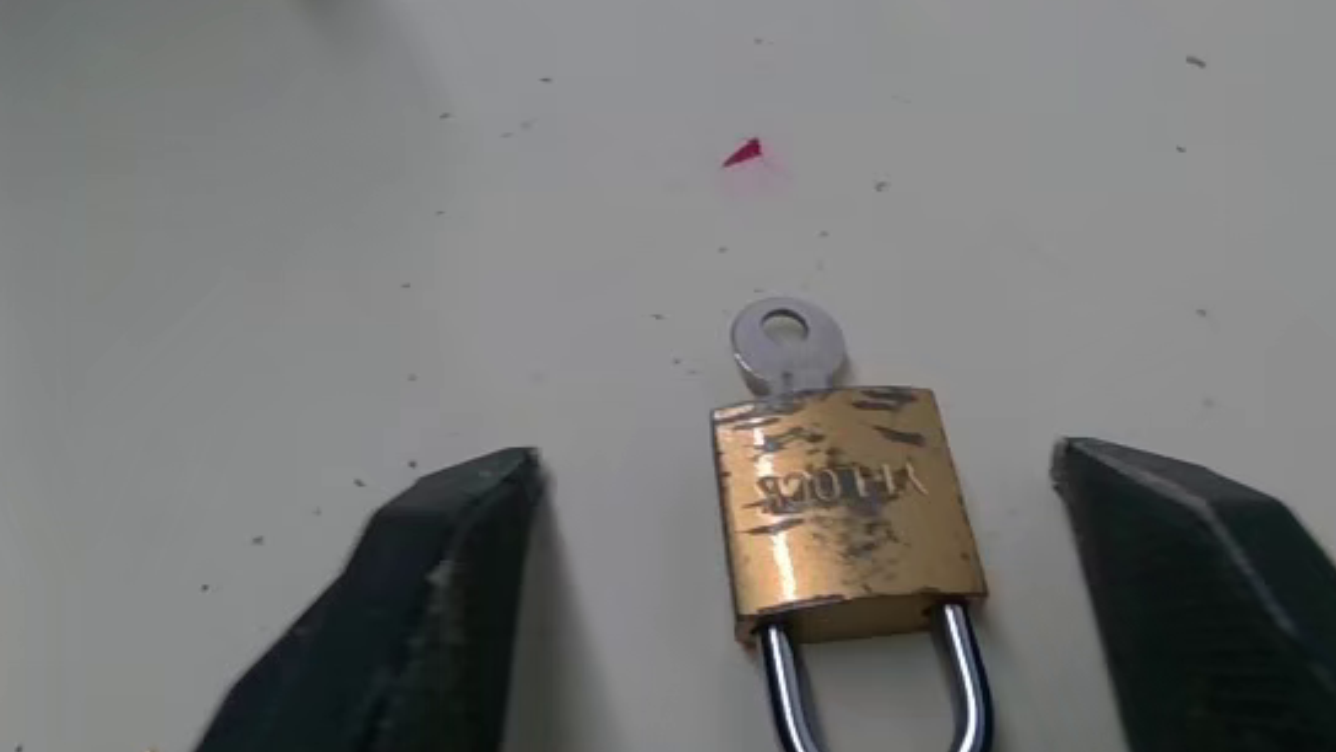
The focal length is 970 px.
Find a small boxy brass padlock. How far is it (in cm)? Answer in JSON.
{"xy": [848, 529], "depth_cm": 9.6}
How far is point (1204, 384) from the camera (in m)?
0.12
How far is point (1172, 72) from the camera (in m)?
0.15
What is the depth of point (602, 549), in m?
0.11
